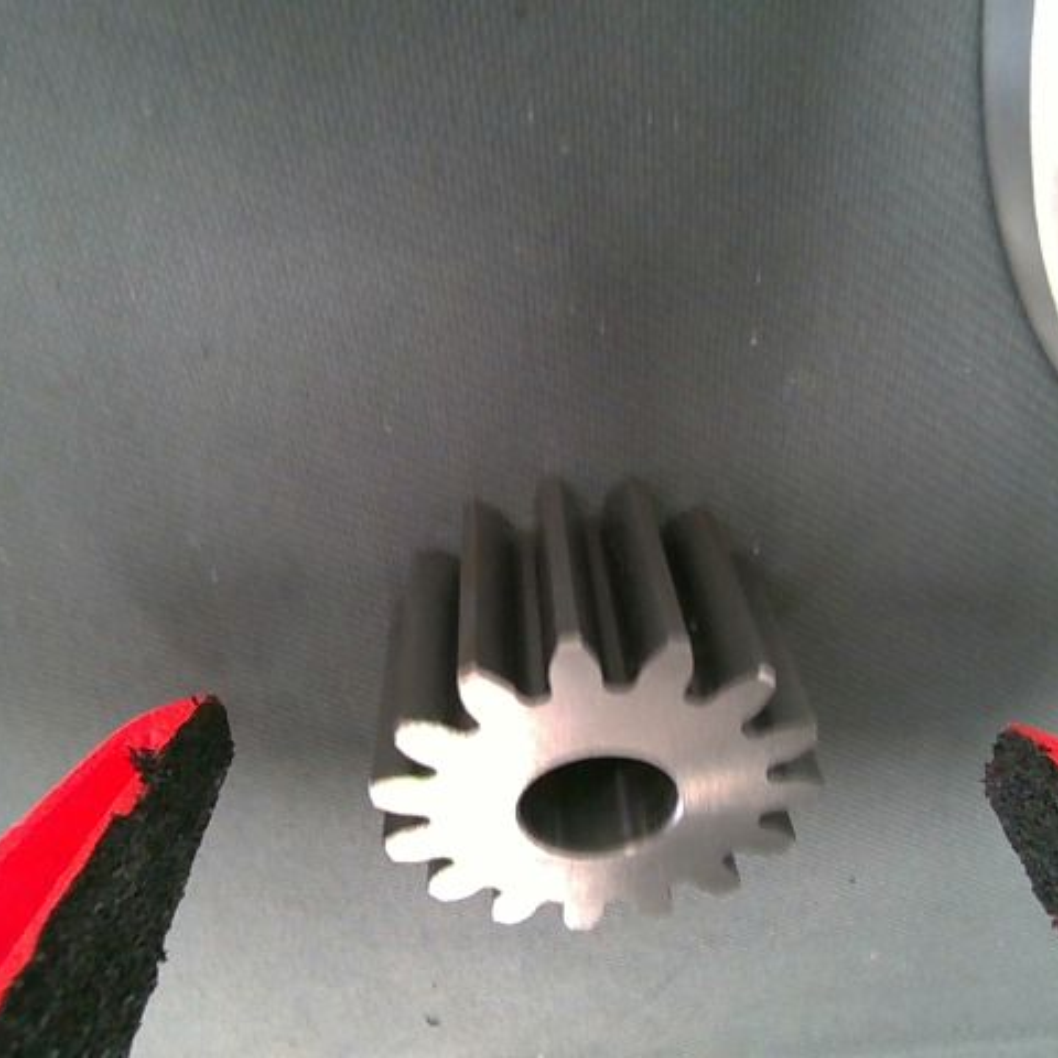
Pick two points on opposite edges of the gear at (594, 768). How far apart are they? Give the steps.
True span ≈ 4.1 cm
Edges: (529, 525), (632, 906)
Span in pixels = √((632 - 529)² + (906 - 525)²) = 395 px
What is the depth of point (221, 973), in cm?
14.1
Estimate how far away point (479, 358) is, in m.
0.08
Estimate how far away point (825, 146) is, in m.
0.07
